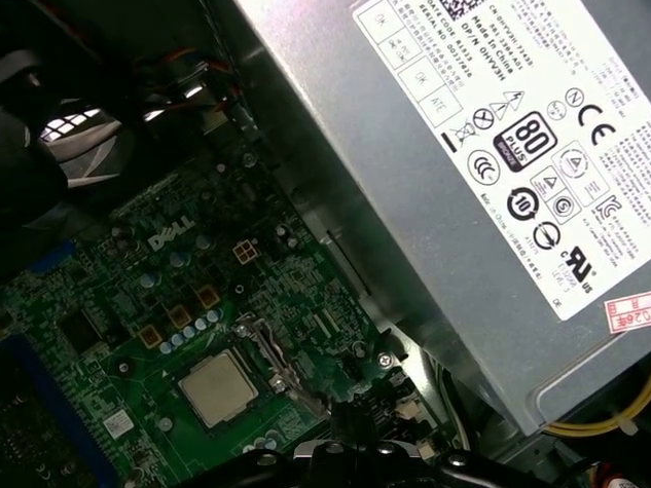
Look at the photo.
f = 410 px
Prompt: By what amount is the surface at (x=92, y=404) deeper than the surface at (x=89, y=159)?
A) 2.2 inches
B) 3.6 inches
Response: A

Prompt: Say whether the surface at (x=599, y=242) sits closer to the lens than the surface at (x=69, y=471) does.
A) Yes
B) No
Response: A

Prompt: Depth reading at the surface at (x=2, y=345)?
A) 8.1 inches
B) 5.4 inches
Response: A

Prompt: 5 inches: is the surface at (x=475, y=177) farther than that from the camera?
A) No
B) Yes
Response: A

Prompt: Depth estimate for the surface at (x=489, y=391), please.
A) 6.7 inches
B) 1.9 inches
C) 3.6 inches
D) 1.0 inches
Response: C

